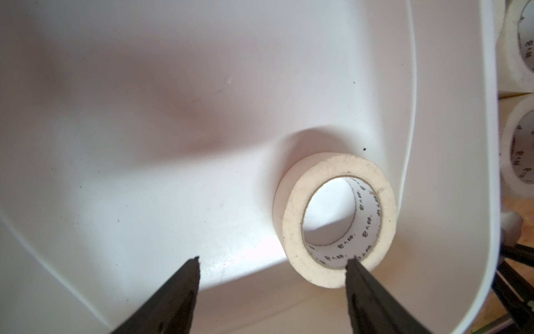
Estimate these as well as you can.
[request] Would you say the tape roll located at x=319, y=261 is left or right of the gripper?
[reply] right
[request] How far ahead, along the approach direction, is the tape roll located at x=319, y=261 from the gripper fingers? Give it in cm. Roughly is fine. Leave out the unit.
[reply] 5
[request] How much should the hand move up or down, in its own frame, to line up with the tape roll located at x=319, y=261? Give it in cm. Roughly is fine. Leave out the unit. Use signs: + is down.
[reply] 6
